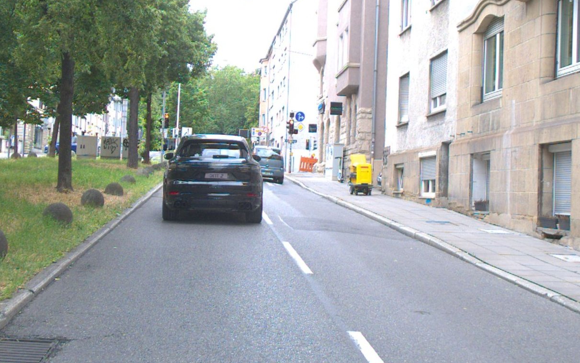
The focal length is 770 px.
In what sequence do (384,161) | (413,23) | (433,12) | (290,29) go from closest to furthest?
(433,12) < (413,23) < (384,161) < (290,29)

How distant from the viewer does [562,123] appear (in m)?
15.2

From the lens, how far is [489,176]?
792 inches

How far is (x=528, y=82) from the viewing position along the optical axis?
17.0 meters

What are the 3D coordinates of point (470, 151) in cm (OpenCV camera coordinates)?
(461, -74, 2028)

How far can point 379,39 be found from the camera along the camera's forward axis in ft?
116

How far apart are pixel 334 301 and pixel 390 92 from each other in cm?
2274

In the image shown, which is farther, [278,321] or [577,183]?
[577,183]

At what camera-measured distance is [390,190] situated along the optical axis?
29.0m

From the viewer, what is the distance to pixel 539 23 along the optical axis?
16.5 m

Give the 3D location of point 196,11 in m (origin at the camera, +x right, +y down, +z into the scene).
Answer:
(-4.50, -7.83, 36.87)

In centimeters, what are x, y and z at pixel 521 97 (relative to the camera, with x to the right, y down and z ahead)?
(506, -177, 1735)

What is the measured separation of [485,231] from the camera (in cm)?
1644

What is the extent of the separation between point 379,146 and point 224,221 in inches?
818

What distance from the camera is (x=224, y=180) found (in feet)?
46.8

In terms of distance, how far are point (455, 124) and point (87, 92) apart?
58.3 ft

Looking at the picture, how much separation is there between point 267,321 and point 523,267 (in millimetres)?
6317

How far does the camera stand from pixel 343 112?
40.2m

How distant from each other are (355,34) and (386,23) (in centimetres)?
152

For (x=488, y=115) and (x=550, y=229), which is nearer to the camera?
(x=550, y=229)

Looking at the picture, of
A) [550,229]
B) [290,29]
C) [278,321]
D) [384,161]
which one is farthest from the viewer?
[290,29]

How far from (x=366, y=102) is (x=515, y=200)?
1837 cm
